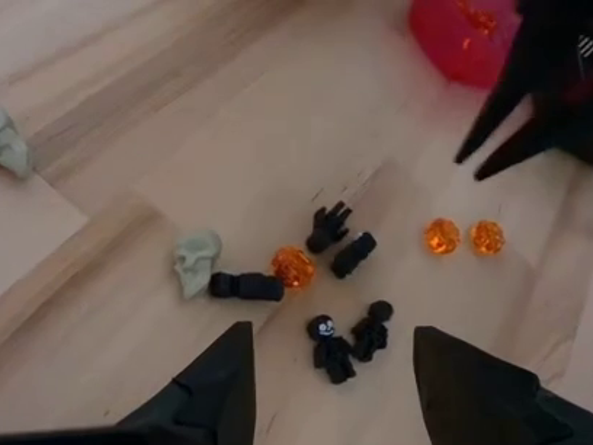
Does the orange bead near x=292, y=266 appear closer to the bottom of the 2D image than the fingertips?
No.
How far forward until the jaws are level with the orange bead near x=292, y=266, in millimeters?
Around 128mm to go.
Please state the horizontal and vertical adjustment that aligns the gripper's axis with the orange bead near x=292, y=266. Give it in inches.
Shift 0.8in to the left and 1.0in down.
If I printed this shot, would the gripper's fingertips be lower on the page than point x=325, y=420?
No.
